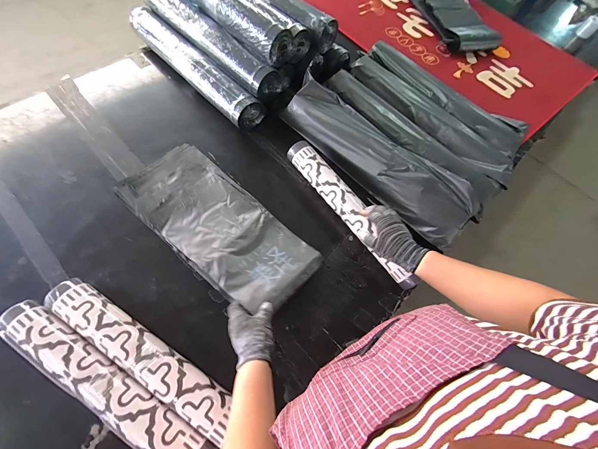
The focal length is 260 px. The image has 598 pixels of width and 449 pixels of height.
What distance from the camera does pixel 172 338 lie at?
0.57 metres

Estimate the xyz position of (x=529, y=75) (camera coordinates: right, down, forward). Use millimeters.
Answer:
(855, -551, 964)

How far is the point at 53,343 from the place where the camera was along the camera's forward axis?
488 millimetres

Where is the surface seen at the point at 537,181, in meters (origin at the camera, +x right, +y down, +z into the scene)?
(1.629, -0.294, 1.781)

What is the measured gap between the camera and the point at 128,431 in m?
0.45

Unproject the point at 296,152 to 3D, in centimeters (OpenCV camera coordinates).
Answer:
(-0.6, -19.9, 72.3)

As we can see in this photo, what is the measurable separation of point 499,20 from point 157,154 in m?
1.38

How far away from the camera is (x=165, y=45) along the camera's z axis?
805 mm

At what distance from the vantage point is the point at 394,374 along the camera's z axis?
27.1 centimetres

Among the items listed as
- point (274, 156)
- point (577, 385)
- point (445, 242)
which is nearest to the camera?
point (577, 385)

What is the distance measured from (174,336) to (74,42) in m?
2.30

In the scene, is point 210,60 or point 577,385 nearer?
point 577,385

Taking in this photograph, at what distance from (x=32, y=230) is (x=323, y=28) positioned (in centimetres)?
93.9

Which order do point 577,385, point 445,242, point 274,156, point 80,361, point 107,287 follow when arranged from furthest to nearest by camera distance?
point 274,156 → point 445,242 → point 107,287 → point 80,361 → point 577,385

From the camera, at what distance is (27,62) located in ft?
5.50

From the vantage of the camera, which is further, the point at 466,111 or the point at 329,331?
the point at 466,111

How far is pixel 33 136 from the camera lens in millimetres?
709

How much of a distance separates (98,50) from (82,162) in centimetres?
174.8

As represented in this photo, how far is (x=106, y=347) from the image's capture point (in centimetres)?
49.8

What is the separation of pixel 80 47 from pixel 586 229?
11.191ft

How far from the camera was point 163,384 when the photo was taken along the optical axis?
48.1 centimetres

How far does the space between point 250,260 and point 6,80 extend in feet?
7.19

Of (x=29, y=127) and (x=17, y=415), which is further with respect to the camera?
(x=29, y=127)
